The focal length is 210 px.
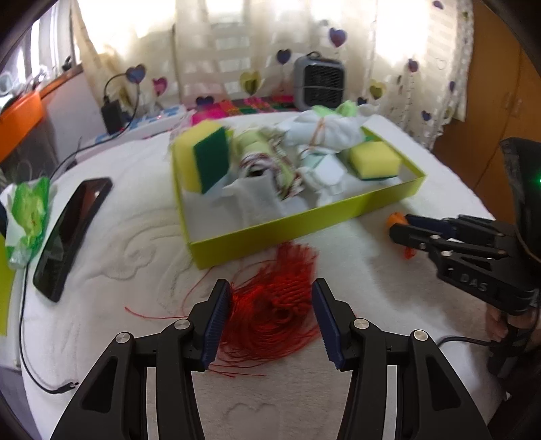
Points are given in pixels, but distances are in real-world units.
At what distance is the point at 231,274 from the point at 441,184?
1.178ft

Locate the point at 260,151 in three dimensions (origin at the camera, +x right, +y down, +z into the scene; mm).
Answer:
(-8, -64, 162)

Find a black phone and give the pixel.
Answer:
[70, 234]

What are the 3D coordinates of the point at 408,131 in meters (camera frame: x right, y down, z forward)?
(0.646, -0.456, 0.730)

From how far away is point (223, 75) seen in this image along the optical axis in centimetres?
38.1

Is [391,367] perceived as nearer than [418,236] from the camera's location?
Yes

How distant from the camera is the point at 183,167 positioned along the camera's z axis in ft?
0.57

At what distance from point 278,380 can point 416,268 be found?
0.16 metres

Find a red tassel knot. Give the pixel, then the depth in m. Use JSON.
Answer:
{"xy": [281, 304], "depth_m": 0.127}

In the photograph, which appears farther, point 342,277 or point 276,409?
point 342,277

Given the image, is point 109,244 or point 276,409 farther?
point 109,244

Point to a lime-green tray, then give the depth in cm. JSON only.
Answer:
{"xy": [304, 227], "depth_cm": 16.5}

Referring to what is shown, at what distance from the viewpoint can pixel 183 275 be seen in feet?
0.49

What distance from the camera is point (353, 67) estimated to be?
429 millimetres

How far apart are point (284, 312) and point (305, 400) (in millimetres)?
64

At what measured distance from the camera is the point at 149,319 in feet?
0.41

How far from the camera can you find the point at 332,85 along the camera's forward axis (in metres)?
0.35

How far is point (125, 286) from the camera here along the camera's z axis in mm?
138

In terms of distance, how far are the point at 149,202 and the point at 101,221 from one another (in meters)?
0.06

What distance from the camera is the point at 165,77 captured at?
0.33 meters

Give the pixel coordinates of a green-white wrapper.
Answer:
(28, 213)
